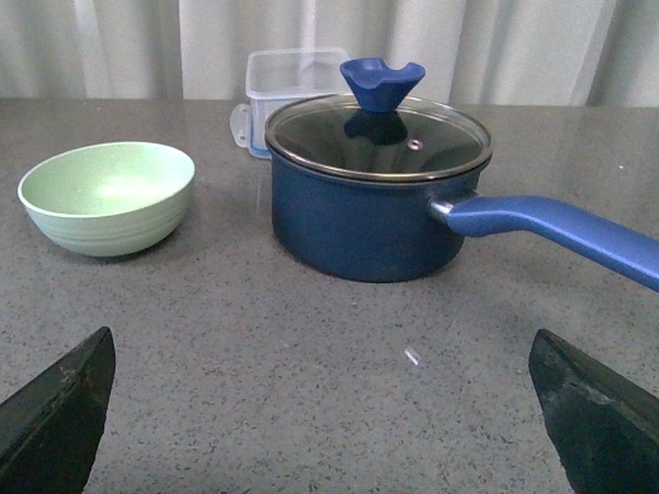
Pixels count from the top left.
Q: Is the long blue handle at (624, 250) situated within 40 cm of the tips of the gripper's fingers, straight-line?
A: Yep
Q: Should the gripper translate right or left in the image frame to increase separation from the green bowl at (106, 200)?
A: Right
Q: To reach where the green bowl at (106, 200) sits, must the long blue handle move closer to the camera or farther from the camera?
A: Farther
